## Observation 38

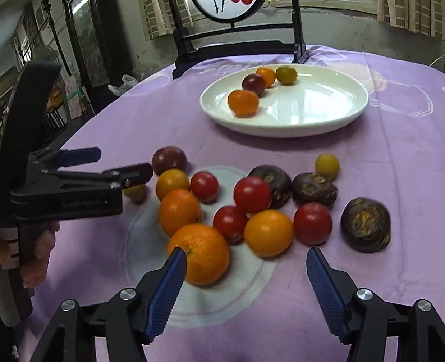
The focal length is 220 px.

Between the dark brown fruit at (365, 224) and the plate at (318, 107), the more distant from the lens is the plate.
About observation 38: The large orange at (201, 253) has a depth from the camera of 13.9 cm.
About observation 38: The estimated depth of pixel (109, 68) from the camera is 134.9 cm.
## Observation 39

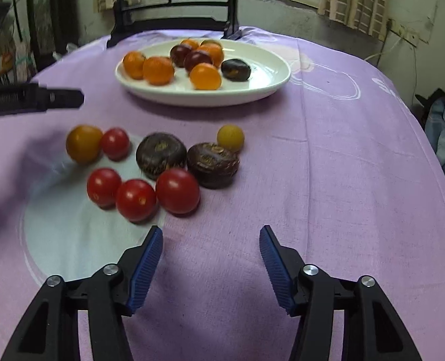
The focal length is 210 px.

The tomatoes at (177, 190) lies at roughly 13.2 cm from the camera.
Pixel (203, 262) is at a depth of 12.6 cm.
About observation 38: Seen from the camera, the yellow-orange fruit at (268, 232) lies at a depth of 14.8 cm.
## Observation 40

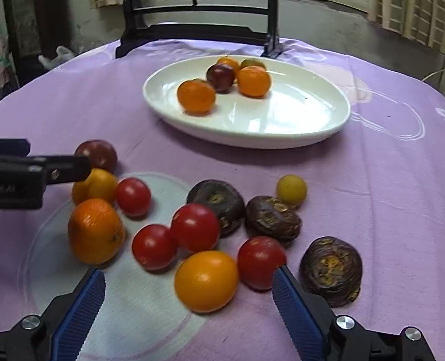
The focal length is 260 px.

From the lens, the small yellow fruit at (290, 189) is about 19.7 cm away.
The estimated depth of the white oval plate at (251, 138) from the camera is 21.6 cm.
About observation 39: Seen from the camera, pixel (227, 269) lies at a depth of 12.3 cm.
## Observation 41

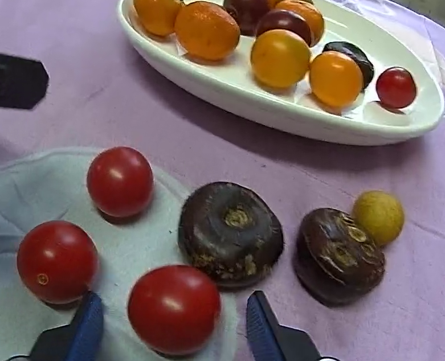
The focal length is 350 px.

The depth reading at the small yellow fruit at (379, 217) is 14.9 cm.
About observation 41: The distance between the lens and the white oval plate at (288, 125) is 17.0 cm.
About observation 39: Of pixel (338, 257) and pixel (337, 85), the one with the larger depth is pixel (337, 85).
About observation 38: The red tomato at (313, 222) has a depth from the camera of 14.7 cm.
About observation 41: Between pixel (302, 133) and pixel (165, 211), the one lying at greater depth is pixel (302, 133).
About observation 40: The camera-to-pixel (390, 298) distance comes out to 14.4 cm.
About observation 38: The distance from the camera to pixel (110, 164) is 32.7 cm.
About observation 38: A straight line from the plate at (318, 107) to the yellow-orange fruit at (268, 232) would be 23.6 cm long.
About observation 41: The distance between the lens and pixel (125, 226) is 14.4 cm.
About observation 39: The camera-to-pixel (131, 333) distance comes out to 9.1 cm.
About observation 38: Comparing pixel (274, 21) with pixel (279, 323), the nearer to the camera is pixel (279, 323).
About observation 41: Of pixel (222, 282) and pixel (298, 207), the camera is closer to pixel (222, 282).
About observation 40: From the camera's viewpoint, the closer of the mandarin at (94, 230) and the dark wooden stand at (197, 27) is the mandarin.
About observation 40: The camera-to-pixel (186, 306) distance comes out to 14.4 cm.
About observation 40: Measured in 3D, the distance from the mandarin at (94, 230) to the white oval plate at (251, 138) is 14.1 cm.
